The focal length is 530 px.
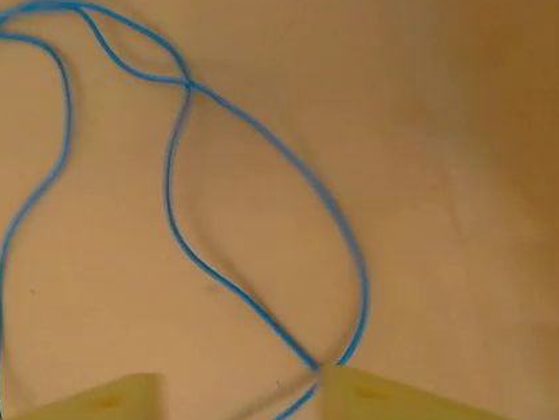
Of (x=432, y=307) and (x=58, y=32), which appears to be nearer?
(x=432, y=307)

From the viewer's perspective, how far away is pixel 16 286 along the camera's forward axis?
17.1 centimetres

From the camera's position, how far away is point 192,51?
16.0cm

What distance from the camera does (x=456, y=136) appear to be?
0.142m

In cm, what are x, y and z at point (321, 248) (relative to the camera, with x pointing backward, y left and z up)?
(-15.3, -1.2, -1.1)

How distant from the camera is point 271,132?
156mm

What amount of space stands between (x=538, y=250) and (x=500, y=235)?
0.013 meters

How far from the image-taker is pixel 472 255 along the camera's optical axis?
0.142 metres

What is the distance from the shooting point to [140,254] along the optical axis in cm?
16.3

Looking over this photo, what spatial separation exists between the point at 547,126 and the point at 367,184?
0.051 m

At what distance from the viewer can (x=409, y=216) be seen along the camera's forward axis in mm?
148

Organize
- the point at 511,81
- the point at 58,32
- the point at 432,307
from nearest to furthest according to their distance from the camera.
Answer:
the point at 511,81
the point at 432,307
the point at 58,32

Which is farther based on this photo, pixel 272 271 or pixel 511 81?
pixel 272 271

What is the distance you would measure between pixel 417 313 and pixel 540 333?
30 mm

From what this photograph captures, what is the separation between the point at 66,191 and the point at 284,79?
0.263ft

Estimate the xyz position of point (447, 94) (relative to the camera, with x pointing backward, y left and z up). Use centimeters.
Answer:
(-14.2, -4.4, 3.1)

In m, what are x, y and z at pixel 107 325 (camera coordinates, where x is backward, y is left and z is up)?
(-0.165, 0.055, -0.037)

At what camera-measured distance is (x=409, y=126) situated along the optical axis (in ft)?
0.483

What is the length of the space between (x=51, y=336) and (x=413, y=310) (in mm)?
115

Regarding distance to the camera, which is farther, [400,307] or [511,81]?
[400,307]

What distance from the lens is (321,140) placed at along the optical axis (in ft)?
0.501

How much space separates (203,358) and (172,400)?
1.7 cm

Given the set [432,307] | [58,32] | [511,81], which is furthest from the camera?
[58,32]
